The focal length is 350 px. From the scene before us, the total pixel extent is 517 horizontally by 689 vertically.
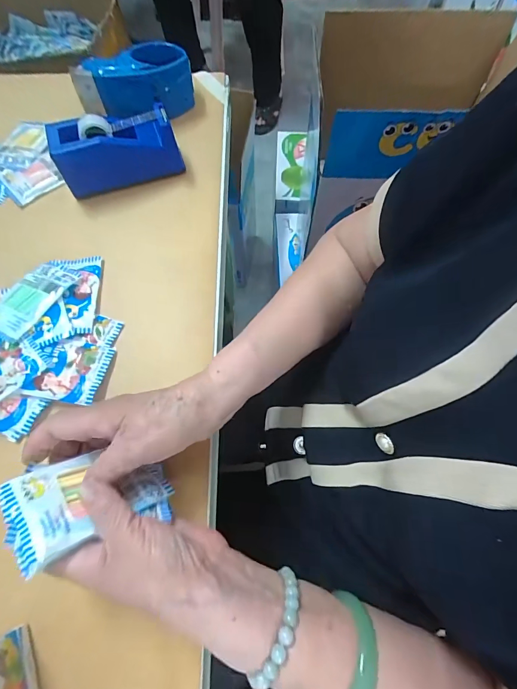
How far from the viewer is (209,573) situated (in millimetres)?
219

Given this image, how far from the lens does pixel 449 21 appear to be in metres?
0.541

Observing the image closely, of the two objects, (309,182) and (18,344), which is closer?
(18,344)

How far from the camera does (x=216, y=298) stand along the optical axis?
0.404 metres

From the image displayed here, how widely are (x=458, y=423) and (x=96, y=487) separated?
0.797ft

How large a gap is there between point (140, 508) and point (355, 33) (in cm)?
72.9

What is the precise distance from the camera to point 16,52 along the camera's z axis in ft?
3.511

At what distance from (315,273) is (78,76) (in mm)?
421

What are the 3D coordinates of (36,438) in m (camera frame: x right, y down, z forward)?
(-0.162, 0.069, 0.255)

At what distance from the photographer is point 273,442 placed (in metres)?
0.422

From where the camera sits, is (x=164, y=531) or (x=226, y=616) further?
(x=164, y=531)

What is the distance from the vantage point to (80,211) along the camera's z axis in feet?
1.502

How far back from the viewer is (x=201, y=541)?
0.243m

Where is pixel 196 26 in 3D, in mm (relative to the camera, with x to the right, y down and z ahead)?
(-277, -1422, 1555)

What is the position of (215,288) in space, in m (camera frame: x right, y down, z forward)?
(-0.050, -0.065, 0.404)

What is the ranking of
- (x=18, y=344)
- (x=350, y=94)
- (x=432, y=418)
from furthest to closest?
(x=350, y=94)
(x=18, y=344)
(x=432, y=418)

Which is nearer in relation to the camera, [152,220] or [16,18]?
[152,220]

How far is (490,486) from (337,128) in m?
0.459

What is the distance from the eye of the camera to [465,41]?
0.574 meters

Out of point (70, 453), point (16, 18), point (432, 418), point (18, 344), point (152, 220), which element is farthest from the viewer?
point (16, 18)

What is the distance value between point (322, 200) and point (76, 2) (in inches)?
46.79

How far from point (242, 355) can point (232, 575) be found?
0.510ft

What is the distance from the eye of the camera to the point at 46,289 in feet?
1.249
